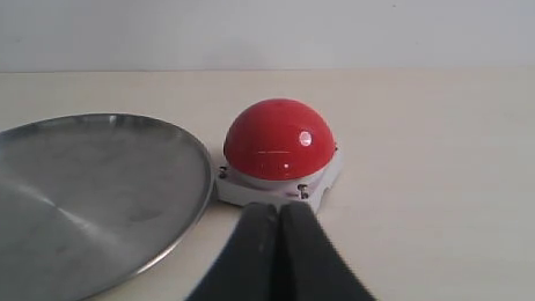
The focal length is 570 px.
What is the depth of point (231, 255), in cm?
9.3
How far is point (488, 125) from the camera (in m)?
0.58
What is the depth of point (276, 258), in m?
0.10
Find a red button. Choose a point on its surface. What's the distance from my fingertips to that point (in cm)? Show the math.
Where the fingertips would meet: pixel (272, 238), depth ≈ 12.0 cm
Red button: pixel (278, 140), depth ≈ 45.0 cm
Forward = object depth - fingertip depth = 45.0 - 12.0 = 33.0 cm
Right of the fingertips ≈ 0.3 cm
Down from the fingertips ≈ 1.0 cm
Distance = √(forward² + right² + down²) = √(33.0² + 0.3² + 1.0²) = 33.0 cm
